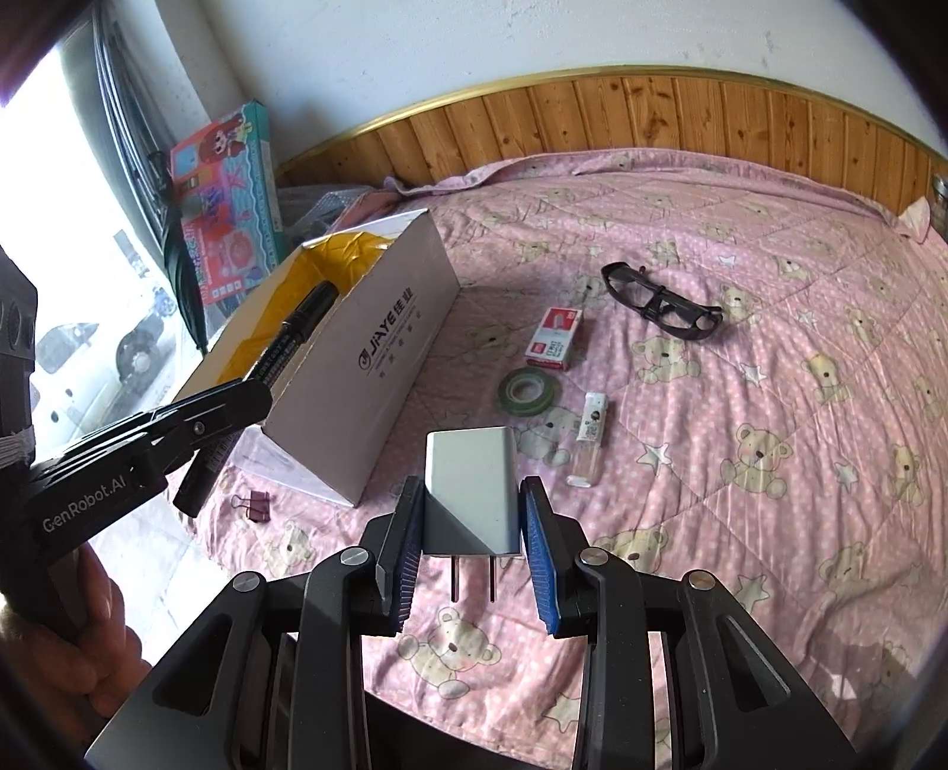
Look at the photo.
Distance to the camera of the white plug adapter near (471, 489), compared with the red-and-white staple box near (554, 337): closer.
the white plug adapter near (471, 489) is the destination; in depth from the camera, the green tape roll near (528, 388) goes closer
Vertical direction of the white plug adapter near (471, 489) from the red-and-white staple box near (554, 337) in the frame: down
